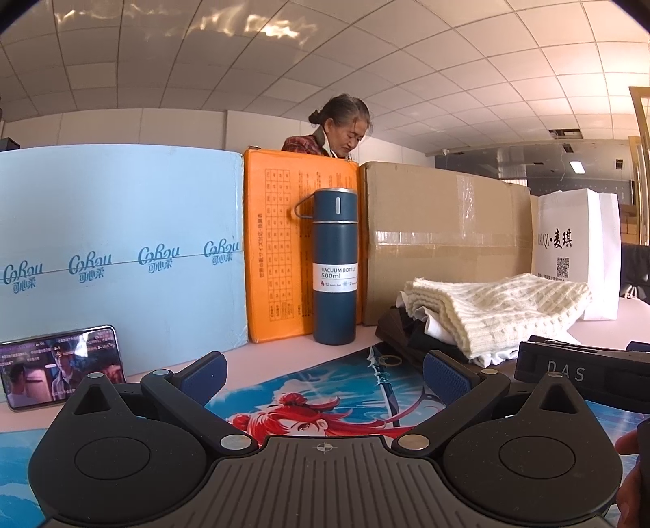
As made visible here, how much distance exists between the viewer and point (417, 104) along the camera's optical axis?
11.106ft

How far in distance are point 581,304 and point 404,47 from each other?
2.873 metres

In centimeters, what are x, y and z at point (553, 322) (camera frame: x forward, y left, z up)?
(28.5, -27.1, -5.0)

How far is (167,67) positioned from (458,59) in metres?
2.893

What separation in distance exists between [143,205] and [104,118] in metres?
4.019

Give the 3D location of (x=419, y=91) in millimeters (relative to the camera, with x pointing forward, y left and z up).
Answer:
(3034, -1123, 2272)

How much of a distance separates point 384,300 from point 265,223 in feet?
0.768

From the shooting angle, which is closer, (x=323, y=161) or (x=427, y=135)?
(x=323, y=161)

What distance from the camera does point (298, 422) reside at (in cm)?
24.3

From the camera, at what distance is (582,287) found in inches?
11.77

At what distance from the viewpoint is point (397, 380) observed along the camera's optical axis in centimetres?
31.5

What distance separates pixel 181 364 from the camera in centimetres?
35.0

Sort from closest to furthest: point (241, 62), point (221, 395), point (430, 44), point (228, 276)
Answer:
point (221, 395)
point (228, 276)
point (430, 44)
point (241, 62)

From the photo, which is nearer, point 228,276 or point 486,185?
point 228,276

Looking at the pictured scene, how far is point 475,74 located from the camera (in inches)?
93.05

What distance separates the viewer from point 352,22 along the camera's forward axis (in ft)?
5.874

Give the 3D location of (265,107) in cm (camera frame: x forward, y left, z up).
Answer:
(358.7, 83.5, 235.1)

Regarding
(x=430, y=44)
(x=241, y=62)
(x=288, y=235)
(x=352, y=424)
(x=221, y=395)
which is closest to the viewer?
(x=352, y=424)

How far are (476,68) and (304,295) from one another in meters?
3.196

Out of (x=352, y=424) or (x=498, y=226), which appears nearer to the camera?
(x=352, y=424)

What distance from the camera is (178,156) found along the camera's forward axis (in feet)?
1.056

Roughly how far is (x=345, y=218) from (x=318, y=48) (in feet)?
9.033

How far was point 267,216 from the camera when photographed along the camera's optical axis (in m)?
0.426
